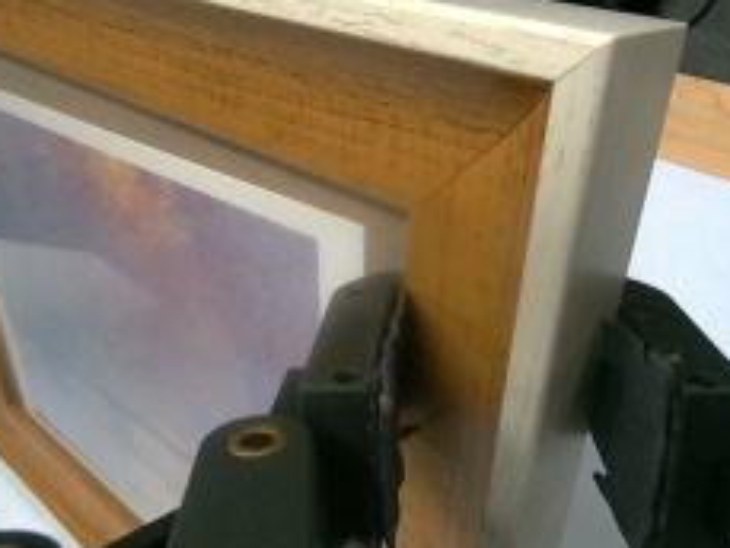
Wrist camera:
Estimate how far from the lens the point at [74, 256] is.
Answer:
roughly 196 millimeters
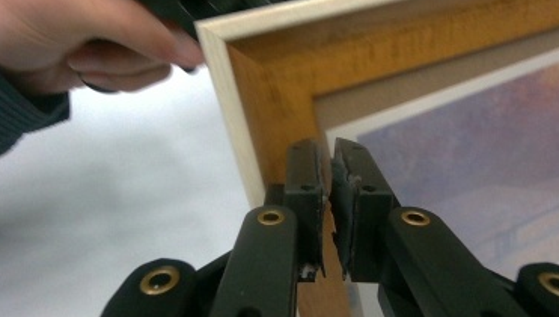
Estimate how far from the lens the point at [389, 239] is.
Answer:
roughly 66 millimeters
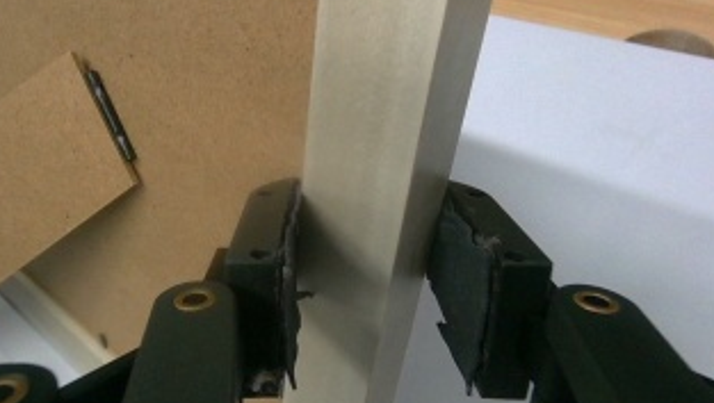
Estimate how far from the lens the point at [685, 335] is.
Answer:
roughly 189 millimeters
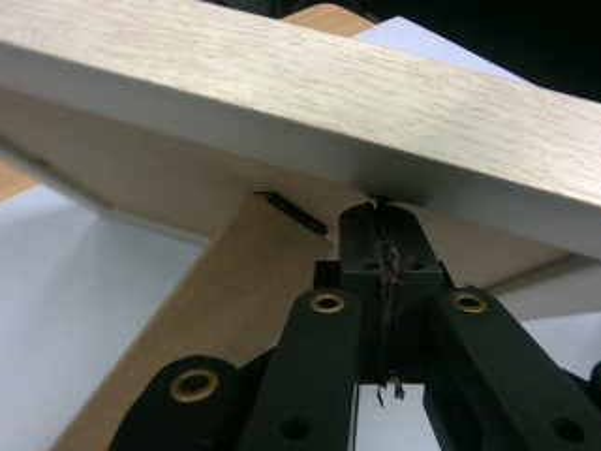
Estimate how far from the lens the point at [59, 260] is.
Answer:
roughly 265 millimeters
